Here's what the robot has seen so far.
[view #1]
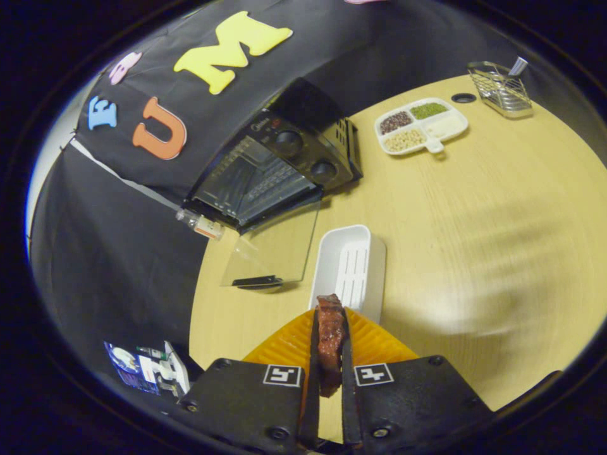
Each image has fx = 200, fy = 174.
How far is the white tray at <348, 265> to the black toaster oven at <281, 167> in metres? approx. 0.34 m
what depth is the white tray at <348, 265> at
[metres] approx. 0.25 m
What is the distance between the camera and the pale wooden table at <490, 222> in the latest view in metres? approx. 0.14 m
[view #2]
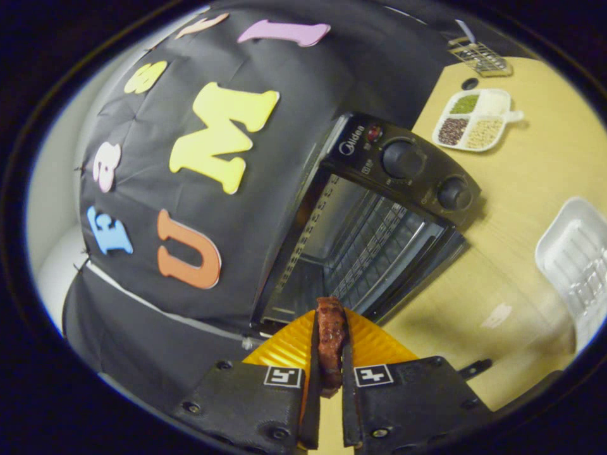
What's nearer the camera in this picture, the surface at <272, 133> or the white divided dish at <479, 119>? the white divided dish at <479, 119>
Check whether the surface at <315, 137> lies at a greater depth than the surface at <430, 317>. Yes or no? yes
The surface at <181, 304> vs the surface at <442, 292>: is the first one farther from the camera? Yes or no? yes
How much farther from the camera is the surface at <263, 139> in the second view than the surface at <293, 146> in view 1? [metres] 0.26 m
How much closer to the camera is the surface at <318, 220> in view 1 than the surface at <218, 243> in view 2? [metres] 0.27 m
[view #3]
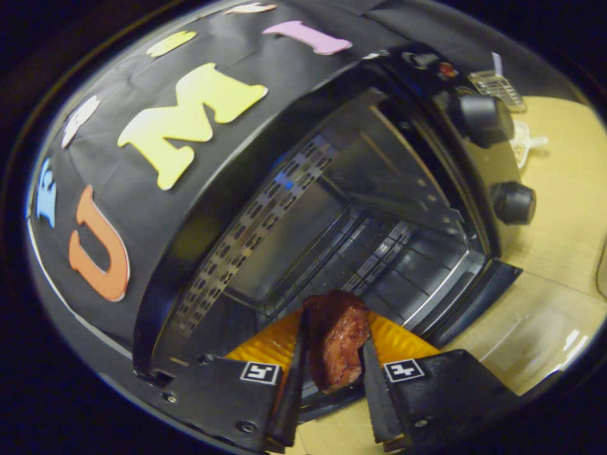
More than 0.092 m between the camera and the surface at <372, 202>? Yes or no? yes
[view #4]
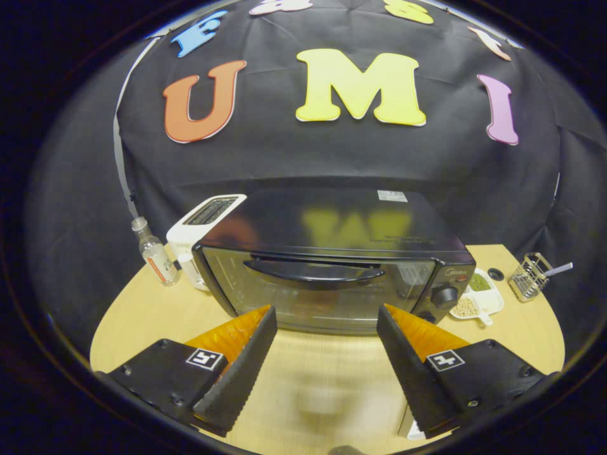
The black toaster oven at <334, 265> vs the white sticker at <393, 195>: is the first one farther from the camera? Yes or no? no
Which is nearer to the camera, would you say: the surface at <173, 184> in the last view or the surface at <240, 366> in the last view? the surface at <240, 366> in the last view
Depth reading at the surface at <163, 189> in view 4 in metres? approx. 0.58 m
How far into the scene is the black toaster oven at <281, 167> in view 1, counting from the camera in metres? approx. 0.47 m
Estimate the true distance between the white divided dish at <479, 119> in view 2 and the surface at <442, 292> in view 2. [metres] approx. 0.30 m
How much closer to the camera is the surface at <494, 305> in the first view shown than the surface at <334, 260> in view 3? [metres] 0.14 m
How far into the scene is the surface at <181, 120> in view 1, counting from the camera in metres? approx. 0.56 m
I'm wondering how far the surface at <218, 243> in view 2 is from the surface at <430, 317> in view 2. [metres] approx. 0.62 m
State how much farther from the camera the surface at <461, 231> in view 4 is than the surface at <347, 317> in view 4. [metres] approx. 0.28 m
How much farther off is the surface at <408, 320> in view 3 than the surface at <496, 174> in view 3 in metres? approx. 0.05 m
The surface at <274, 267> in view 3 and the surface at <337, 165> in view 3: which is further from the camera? the surface at <274, 267> in view 3
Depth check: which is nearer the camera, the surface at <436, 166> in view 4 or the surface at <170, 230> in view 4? the surface at <170, 230> in view 4
